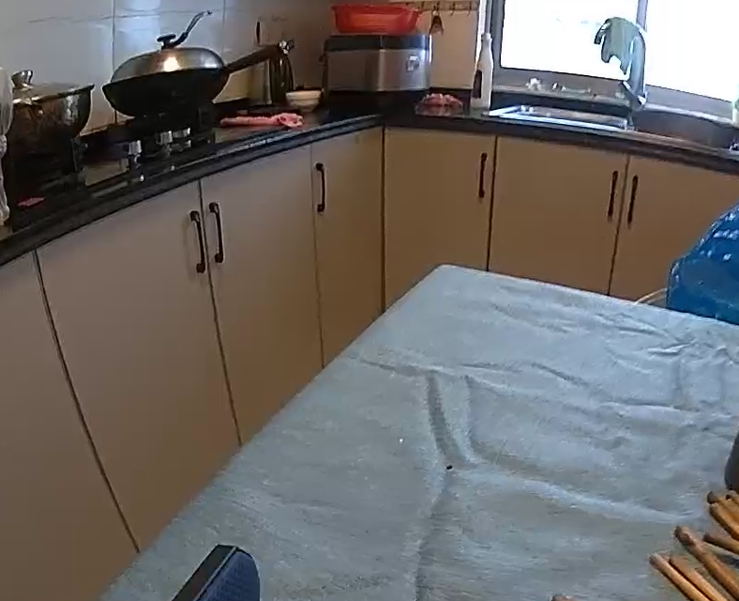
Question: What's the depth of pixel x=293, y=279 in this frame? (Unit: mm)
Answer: 1475

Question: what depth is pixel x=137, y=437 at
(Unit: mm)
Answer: 1072

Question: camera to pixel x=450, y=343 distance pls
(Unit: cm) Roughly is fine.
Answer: 52

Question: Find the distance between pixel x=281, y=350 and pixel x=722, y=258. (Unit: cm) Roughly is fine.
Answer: 108

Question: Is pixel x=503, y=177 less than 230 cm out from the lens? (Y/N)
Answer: Y

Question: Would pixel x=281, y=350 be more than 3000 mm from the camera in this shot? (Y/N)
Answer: N

